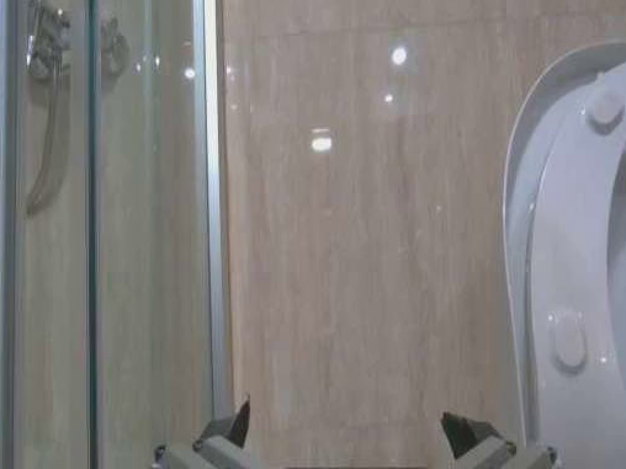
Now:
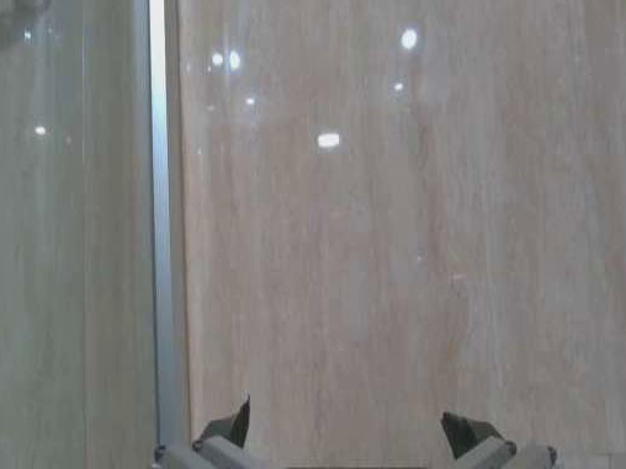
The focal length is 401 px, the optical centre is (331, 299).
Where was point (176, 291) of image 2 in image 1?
[223, 290]
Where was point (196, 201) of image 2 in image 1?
[236, 223]
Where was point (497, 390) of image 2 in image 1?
[455, 367]
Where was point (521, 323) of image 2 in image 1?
[473, 319]
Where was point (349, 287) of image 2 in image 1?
[350, 290]
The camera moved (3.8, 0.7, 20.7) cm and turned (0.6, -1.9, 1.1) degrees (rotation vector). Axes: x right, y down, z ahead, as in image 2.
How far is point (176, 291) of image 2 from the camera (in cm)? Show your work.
Same point in image 1: (223, 290)
Lens distortion: small
Corrected for the turn = (223, 290) rotated by (-0.6, 1.9, -1.1) degrees = (237, 296)
Parallax in x = 237 − 176 = 61 px
Pixels from centre = 237 − 331 = -94 px
Depth = (focal length × move right − pixels from centre × move ahead) / parallax = (401 × 3.8 − (-94) × 20.7) / 61 = (1523.8 − (-1945.8)) / 61 = 3469.6 / 61 = 56.9 cm
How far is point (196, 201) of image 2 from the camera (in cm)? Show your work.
Same point in image 1: (236, 223)
Lens distortion: small, but non-square pixels can throw off triangulation
Depth by eye ≈ 59.3 cm
